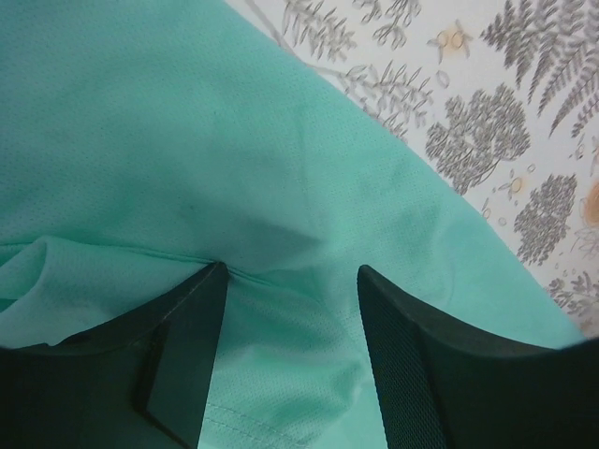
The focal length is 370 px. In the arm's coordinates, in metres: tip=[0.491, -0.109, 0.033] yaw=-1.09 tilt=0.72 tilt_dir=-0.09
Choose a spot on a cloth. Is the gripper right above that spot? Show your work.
Cloth: at (171, 145)
Where the gripper would land: (282, 266)
Error right in the image ≈ -0.040 m
Error up in the image ≈ 0.050 m
Image right, in the arm's axes = (cos(yaw), sin(yaw)) = (cos(-1.09), sin(-1.09)) = (0.462, -0.887)
Image up, in the arm's axes = (-sin(yaw), cos(yaw)) = (0.887, 0.462)
Move = error right × image right + error up × image up = -0.040 × (0.462, -0.887) + 0.050 × (0.887, 0.462) = (0.026, 0.059) m
New position = tip + move = (0.491, -0.109) + (0.026, 0.059) = (0.517, -0.050) m
Distance to move = √(0.026² + 0.059²) = 0.064 m
Lined up (within 0.02 m)? 0.064 ≥ 0.02, so no
